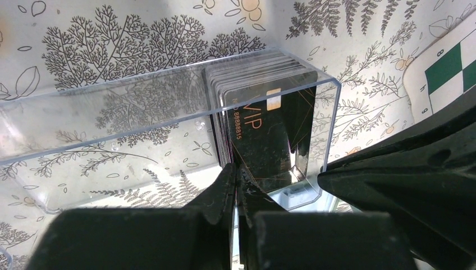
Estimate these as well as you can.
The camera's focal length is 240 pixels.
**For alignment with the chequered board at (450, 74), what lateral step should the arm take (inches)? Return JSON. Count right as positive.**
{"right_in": 8.2}

